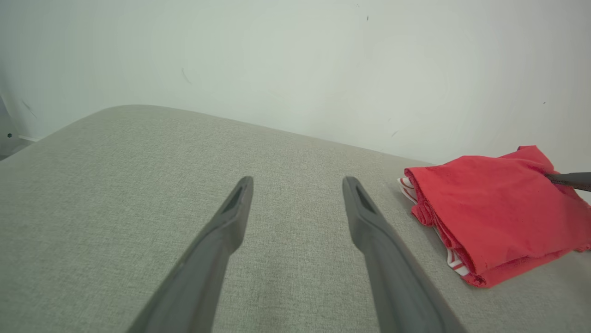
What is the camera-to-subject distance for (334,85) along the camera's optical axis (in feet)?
1.83

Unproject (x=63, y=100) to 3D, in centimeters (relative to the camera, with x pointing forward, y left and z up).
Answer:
(56.5, 60.6, 15.5)

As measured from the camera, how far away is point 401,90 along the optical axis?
0.56m

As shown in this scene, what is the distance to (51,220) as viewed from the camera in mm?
185

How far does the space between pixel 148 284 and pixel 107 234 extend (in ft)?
0.20

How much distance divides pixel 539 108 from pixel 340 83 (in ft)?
1.87

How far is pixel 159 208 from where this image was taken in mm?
214

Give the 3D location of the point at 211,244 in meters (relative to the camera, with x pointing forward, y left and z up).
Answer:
(0.072, 0.027, -0.027)

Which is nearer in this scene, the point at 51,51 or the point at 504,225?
the point at 504,225

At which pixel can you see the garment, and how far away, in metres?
(493, 208), 0.255 metres

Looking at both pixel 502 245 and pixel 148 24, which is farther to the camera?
pixel 148 24

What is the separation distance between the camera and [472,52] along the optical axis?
1.699 ft

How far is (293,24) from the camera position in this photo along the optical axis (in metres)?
0.49

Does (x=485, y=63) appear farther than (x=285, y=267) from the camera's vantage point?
Yes

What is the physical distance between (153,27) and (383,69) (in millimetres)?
540

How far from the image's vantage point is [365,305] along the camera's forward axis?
0.18 meters

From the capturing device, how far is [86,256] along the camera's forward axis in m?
0.17

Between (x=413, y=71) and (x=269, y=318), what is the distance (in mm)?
591
